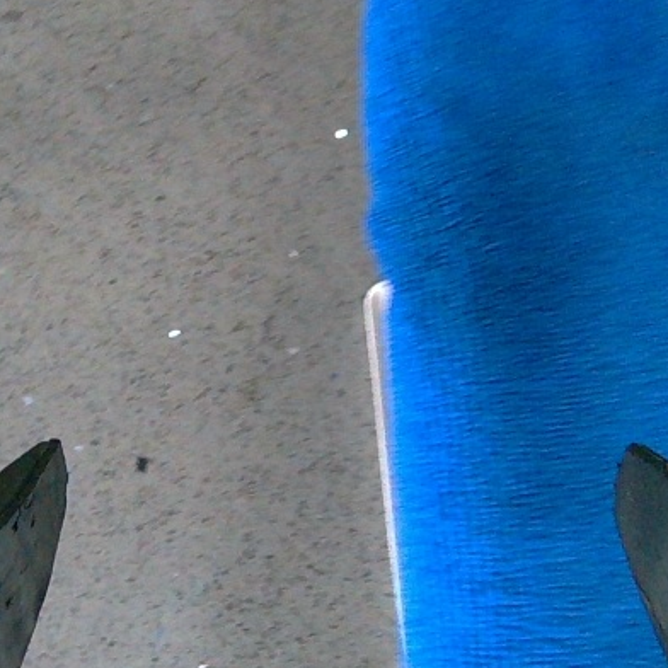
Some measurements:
How far is the blue towel at (546, 360) from the end of the gripper fingers? Answer in centimeters. Number only.
=> 10
